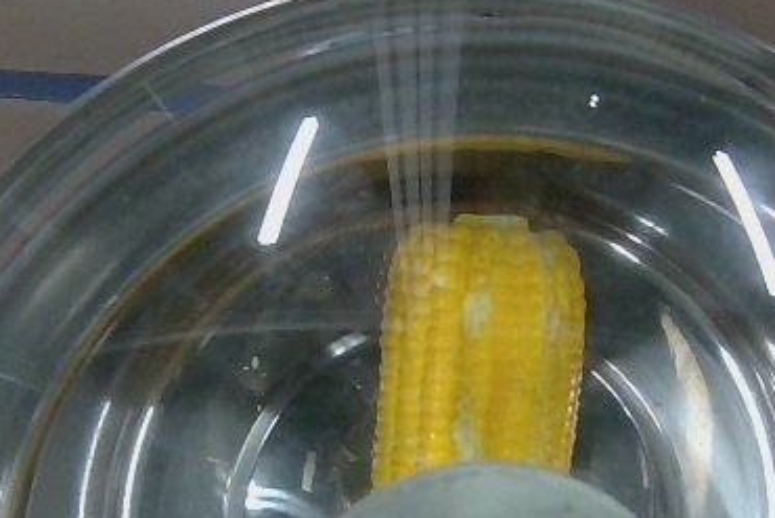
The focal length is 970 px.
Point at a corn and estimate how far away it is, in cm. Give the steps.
Location: (484, 300)
Edge pixels: (382, 346), (581, 360)
Size in the image = sqrt((581 - 382)^2 + (360 - 346)^2) = 199 px
Real size ≈ 4.9 cm
Depth = focal length * real size / size in the image = 970 * 4.9 / 199 = 23.9 cm
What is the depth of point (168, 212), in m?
0.190
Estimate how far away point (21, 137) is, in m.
0.311
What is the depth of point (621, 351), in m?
0.273
